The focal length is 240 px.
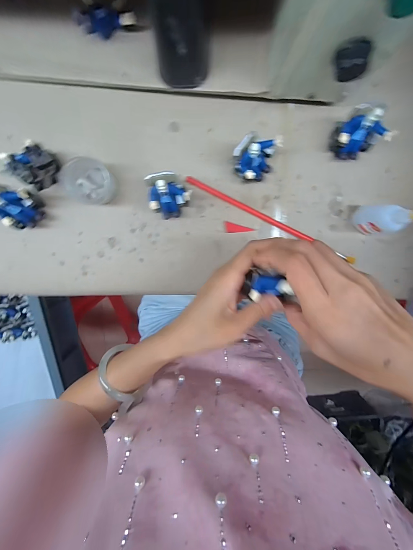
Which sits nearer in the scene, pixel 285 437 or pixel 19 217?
pixel 285 437

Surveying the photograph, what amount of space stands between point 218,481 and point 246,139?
321 mm

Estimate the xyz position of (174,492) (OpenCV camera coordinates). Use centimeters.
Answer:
(-2.3, 15.4, 17.3)

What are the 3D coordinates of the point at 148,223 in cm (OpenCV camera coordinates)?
(-8.2, -7.3, 34.3)

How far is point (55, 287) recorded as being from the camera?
0.355 meters

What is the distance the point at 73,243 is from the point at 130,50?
25.2 cm

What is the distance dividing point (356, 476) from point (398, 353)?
10.4 centimetres

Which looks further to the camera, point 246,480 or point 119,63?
point 119,63

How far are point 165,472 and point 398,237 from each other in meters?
0.394

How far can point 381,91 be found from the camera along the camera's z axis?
0.321 m

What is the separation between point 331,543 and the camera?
155 millimetres

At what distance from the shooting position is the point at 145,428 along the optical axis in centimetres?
21.6

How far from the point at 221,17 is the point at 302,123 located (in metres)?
0.225

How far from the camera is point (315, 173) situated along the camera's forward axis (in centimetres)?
33.7

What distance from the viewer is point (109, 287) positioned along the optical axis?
1.161 feet

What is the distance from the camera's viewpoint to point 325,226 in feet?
1.138

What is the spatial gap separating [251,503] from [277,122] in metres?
0.396

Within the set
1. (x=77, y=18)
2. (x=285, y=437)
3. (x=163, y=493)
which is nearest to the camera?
(x=163, y=493)

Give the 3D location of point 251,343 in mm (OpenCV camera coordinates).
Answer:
(67, 101, 363)

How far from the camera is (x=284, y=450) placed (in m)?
0.203

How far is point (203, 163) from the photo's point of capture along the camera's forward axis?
1.090ft

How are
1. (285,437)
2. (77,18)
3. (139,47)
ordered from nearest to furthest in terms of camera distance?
(285,437) < (77,18) < (139,47)

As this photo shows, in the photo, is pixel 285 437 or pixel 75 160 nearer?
pixel 285 437
